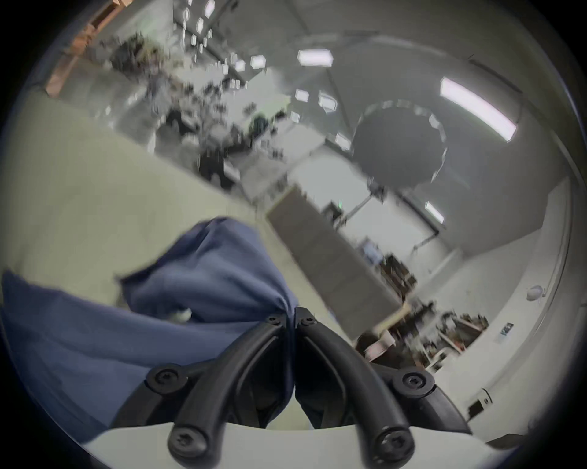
which one is more distant pixel (234, 169) or pixel (428, 129)
pixel (234, 169)
Compare the depth of pixel (248, 162) and pixel (261, 135). Which is farther?
pixel (248, 162)
Depth of pixel (312, 231) from the viewer?
1.12m
Can you tell how far pixel (427, 179) is from the camera?
1.02m
